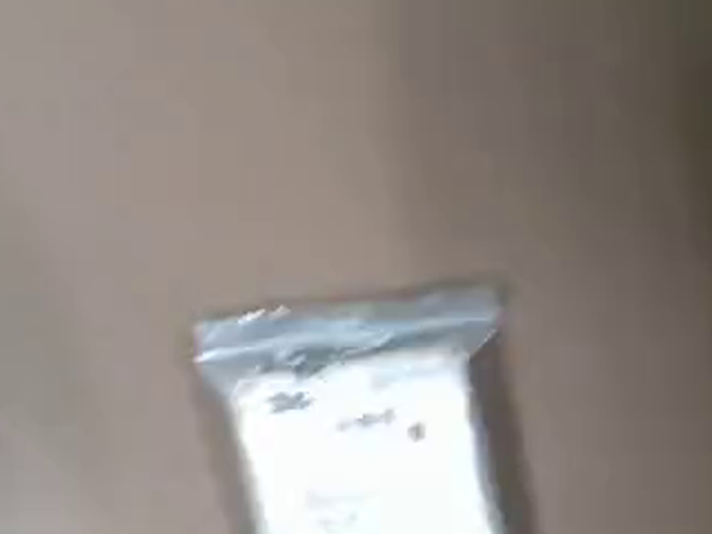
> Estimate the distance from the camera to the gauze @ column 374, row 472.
272 millimetres
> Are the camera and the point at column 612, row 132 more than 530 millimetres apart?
nope
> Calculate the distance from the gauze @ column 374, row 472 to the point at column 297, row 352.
46 millimetres
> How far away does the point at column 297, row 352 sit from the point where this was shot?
279 millimetres
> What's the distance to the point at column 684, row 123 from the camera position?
281 millimetres
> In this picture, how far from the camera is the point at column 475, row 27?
278 millimetres
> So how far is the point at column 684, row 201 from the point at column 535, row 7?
77 millimetres
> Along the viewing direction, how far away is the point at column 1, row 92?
275 millimetres
